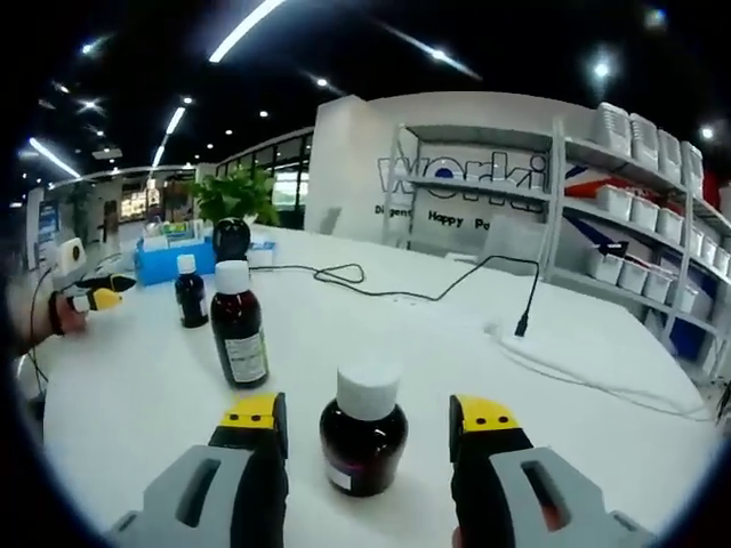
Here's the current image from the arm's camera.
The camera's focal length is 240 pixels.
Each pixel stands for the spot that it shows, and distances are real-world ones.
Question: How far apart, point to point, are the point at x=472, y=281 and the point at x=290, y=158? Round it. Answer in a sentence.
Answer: Measured in 3D, the distance from the point at x=472, y=281 to the point at x=290, y=158 is 446cm.

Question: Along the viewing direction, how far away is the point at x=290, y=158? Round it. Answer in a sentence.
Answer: In camera coordinates, the point at x=290, y=158 has a depth of 397cm.

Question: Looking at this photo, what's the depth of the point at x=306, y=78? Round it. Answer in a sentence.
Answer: By my estimate, the point at x=306, y=78 is 227cm from the camera.

